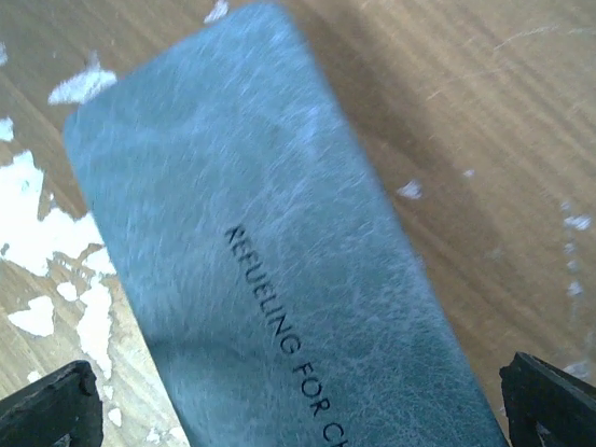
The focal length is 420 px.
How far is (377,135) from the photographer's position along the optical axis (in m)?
0.12

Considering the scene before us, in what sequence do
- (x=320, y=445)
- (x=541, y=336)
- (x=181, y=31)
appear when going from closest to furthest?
(x=320, y=445)
(x=541, y=336)
(x=181, y=31)

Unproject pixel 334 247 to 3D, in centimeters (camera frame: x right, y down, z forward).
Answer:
(0.8, 0.5, 9.1)

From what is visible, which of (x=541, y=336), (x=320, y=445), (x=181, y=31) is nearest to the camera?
(x=320, y=445)

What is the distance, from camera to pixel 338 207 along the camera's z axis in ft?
0.30

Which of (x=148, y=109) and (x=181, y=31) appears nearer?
(x=148, y=109)

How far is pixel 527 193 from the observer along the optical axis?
0.382ft

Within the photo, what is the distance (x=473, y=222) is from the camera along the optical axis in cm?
11.9

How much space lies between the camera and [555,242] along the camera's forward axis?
11.4 centimetres

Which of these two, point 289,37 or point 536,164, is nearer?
point 289,37

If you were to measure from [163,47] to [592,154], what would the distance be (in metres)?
0.13

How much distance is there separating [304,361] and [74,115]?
8.2 centimetres

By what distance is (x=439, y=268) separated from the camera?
0.12 m

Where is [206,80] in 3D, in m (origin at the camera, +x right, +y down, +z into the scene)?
(-0.021, -0.033, 0.099)

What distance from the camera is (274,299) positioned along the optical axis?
0.303ft

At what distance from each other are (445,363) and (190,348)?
56mm

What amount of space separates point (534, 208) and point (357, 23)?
75 mm

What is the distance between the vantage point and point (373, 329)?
0.291ft

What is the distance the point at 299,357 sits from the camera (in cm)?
9.0

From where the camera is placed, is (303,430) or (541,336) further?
(541,336)

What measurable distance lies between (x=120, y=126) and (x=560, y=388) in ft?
0.35

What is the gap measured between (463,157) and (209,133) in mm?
71

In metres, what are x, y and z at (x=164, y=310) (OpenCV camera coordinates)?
(-0.031, 0.020, 0.097)
